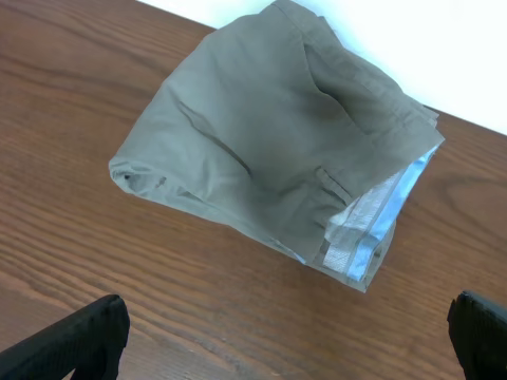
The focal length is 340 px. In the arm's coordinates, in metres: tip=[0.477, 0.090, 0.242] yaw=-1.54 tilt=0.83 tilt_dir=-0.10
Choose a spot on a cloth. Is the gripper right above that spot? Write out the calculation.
Cloth: at (279, 130)
Spot straight below the gripper: (251, 317)
Gap right in the picture ≈ 0.020 m
Gap up in the picture ≈ 0.181 m
Picture right, in the arm's axes = (cos(yaw), sin(yaw)) = (cos(-1.54), sin(-1.54)) = (0.031, -1.000)
Picture up, in the arm's axes = (-sin(yaw), cos(yaw)) = (1.000, 0.031)
Move = gap right × picture right + gap up × picture up = 0.020 × (0.031, -1.000) + 0.181 × (1.000, 0.031) = (0.182, -0.014) m
Target = tip + move = (0.477, 0.090) + (0.182, -0.014) = (0.659, 0.076) m
Length of the move = √(0.182² + (-0.014)²) = 0.183 m
Lined up (within 0.02 m)? 0.183 ≥ 0.02, so no
